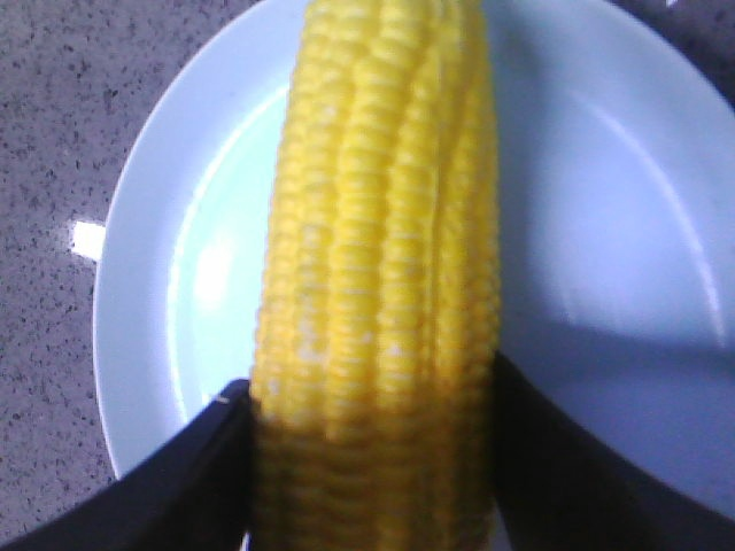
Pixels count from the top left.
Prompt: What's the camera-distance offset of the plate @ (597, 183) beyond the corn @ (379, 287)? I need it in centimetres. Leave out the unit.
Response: 2.9

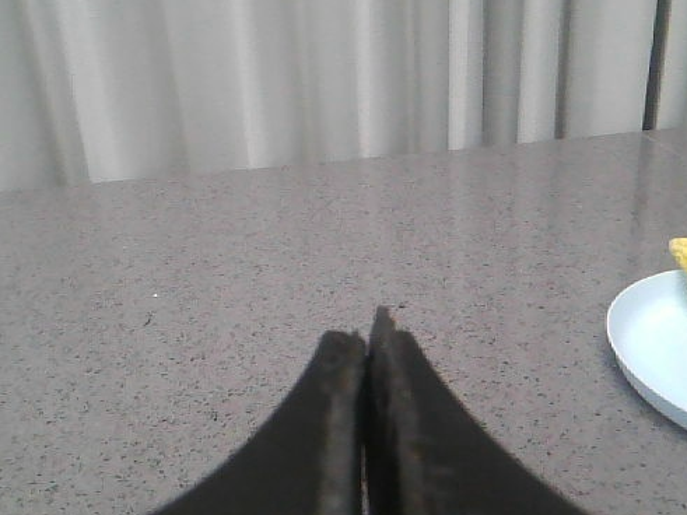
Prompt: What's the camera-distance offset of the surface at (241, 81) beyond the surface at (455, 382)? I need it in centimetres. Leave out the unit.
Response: 34.5

